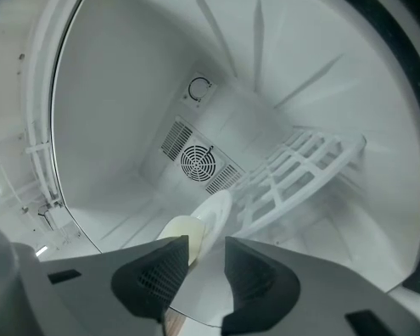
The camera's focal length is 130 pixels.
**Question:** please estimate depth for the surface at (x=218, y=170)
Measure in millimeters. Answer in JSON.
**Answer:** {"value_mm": 263}

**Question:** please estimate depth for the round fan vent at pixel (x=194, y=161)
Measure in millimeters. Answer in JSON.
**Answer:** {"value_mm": 269}

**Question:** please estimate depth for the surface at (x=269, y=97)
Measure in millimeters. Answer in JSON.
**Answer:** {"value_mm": 150}

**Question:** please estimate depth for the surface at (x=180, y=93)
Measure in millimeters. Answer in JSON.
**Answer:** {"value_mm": 236}

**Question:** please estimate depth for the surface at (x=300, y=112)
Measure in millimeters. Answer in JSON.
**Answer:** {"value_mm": 108}

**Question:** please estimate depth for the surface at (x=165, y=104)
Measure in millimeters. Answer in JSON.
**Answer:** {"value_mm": 245}

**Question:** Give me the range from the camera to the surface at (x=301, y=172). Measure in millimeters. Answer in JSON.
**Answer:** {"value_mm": 92}

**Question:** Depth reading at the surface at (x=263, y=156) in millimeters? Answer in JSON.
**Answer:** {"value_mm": 231}

